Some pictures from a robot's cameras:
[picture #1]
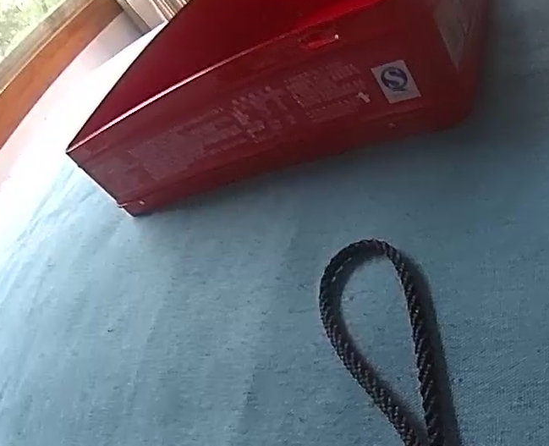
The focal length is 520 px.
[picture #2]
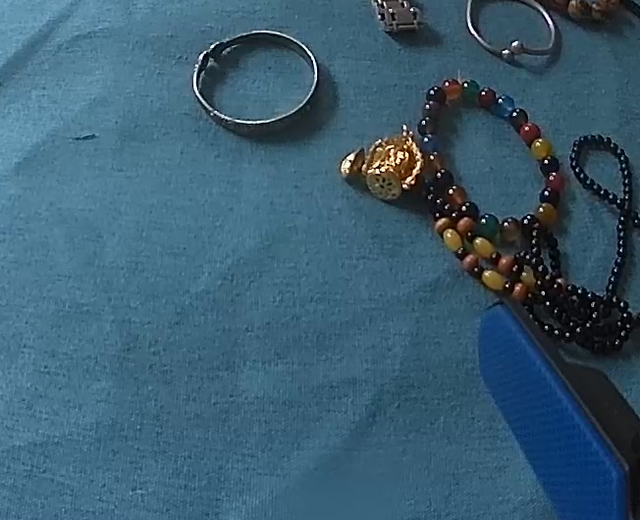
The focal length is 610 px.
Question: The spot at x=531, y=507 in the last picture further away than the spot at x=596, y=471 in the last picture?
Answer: Yes.

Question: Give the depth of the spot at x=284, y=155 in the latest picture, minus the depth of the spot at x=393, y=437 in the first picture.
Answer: 7.1 cm.

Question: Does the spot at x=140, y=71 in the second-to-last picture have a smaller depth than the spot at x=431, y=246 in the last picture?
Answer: No.

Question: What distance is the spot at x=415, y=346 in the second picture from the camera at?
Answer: ~18.5 cm.

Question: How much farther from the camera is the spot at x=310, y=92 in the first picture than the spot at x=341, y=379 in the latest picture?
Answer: 5.3 cm.

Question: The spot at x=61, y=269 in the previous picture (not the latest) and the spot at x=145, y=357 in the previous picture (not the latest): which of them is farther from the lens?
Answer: The spot at x=61, y=269 in the previous picture (not the latest).

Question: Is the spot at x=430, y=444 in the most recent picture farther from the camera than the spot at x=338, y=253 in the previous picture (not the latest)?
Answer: No.

